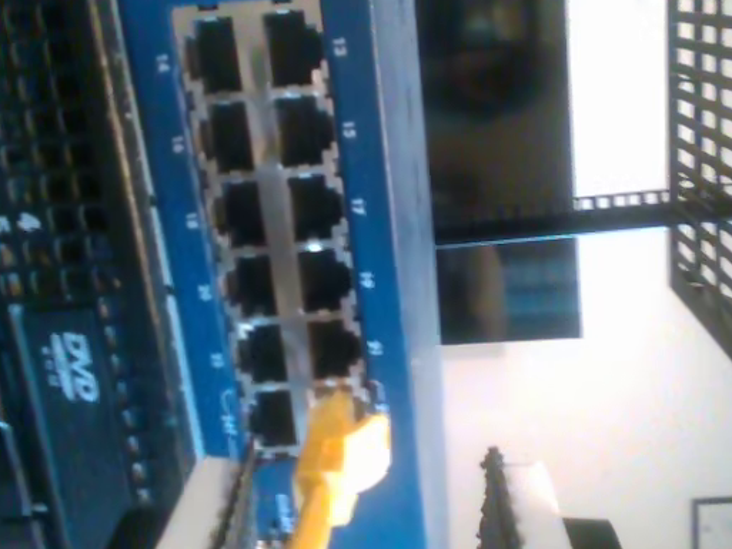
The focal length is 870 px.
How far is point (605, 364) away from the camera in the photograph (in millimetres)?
3016

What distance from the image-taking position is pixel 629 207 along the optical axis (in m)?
0.89

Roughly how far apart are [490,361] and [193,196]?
9.678 feet

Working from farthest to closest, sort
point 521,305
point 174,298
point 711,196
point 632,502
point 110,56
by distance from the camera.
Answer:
1. point 632,502
2. point 521,305
3. point 711,196
4. point 174,298
5. point 110,56

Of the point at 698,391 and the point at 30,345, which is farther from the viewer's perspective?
the point at 698,391

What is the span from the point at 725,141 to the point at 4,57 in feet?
1.27

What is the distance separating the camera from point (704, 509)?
3545mm

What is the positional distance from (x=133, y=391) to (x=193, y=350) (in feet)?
0.05

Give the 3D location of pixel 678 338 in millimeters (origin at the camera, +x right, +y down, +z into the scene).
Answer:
(1066, 219, 2964)

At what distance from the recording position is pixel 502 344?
3082 mm

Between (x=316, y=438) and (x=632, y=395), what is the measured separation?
3.07 m

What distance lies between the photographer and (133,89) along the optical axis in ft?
0.52

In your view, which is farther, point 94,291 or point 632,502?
point 632,502

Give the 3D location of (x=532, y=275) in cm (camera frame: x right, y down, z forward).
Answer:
(55.6, 0.5, 288.5)

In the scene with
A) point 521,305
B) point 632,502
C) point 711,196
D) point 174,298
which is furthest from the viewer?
point 632,502

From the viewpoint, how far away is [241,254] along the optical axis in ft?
0.55

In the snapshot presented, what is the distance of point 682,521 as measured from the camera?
3522mm

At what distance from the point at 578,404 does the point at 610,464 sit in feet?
1.01

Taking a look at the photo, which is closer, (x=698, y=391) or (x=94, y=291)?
(x=94, y=291)

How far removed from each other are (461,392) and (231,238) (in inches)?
117.79

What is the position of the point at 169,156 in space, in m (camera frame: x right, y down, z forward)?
(-0.036, -0.022, 0.161)

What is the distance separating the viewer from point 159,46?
0.15m

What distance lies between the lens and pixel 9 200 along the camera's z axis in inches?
6.08
